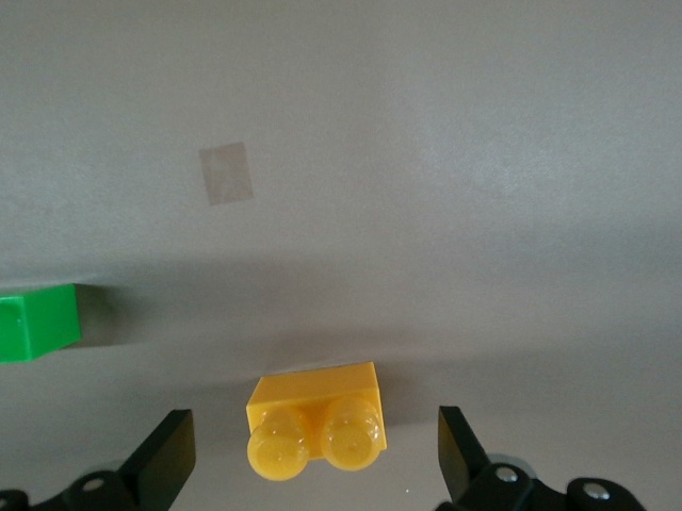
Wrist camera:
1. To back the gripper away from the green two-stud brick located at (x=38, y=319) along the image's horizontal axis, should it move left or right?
right
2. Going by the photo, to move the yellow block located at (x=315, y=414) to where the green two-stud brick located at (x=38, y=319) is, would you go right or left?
left
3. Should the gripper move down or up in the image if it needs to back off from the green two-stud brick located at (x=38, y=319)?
down
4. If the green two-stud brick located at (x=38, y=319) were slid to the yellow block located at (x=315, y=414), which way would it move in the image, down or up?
down
